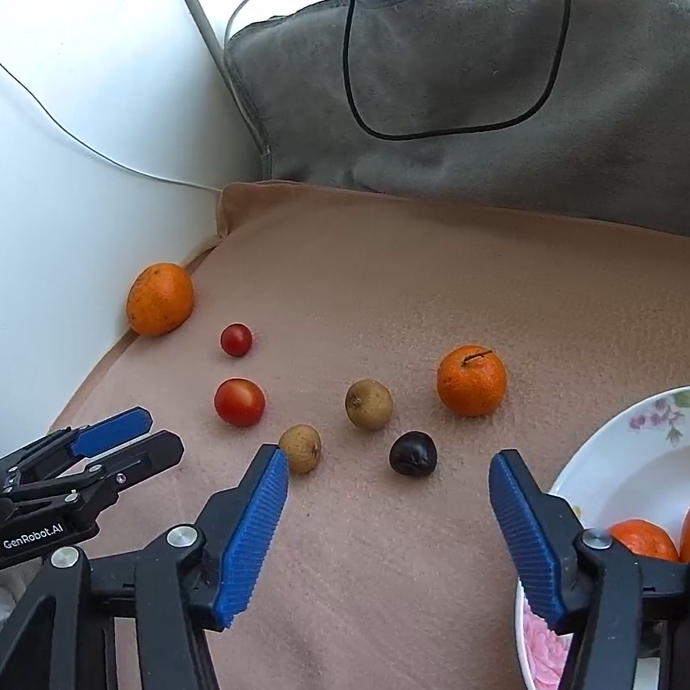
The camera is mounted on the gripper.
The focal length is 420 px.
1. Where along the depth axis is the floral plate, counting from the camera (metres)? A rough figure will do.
Around 0.16 m.
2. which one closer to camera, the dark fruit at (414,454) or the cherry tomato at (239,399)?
Pretty sure it's the dark fruit.
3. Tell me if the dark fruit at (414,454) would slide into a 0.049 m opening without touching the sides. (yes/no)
Yes
